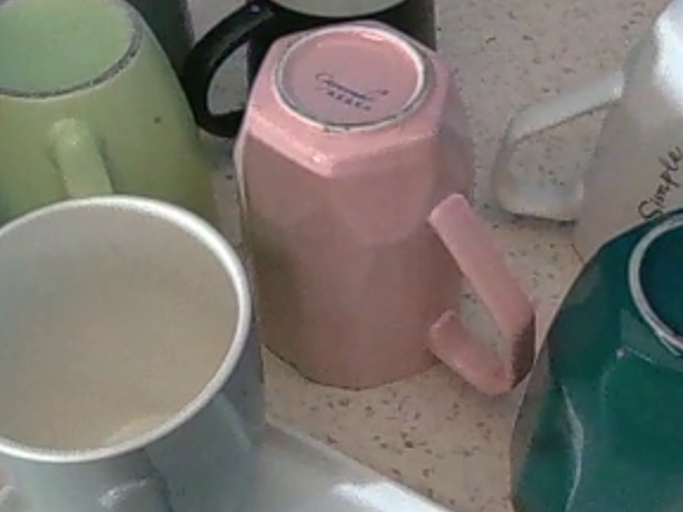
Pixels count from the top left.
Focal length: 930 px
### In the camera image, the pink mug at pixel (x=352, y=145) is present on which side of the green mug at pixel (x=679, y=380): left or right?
left

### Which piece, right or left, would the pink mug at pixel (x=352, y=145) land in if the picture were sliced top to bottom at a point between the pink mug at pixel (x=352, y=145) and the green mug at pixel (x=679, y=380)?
left

